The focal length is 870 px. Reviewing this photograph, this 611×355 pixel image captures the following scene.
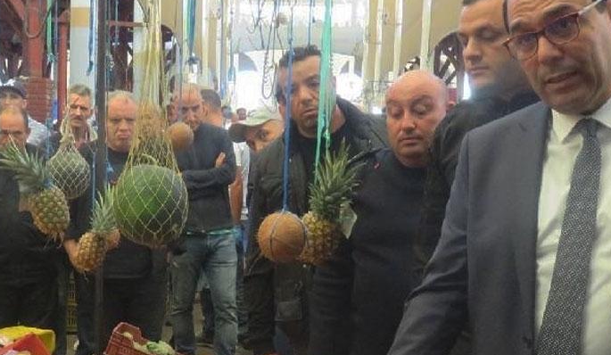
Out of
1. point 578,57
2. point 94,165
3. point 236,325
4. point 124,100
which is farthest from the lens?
point 236,325

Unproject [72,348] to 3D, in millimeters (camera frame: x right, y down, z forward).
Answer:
(-1461, 1072, 5417)

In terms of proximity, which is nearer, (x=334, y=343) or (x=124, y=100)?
(x=334, y=343)

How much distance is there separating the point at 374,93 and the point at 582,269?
966cm

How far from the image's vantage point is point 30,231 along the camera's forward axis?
164 inches

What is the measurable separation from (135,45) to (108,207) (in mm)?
4128

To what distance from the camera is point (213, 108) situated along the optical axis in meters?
5.21

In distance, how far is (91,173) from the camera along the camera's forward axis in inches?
145

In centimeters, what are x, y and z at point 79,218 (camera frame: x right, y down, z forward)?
(-103, 19, 396)

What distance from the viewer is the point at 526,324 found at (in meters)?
1.31

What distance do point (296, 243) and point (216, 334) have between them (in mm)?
2385

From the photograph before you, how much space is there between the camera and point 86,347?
472 cm

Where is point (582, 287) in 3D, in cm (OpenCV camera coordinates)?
(40, 16, 126)

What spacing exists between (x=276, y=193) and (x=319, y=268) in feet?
1.35

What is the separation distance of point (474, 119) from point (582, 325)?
710mm

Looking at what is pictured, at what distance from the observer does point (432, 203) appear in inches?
80.5

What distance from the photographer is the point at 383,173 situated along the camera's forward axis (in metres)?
2.39

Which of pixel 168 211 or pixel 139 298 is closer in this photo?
pixel 168 211

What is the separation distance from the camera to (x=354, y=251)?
2.47 meters

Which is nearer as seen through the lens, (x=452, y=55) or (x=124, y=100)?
(x=124, y=100)

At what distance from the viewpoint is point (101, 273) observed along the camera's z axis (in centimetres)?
280

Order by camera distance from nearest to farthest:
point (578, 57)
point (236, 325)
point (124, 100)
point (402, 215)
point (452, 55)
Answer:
point (578, 57) < point (402, 215) < point (124, 100) < point (236, 325) < point (452, 55)

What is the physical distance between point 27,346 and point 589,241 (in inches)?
79.3
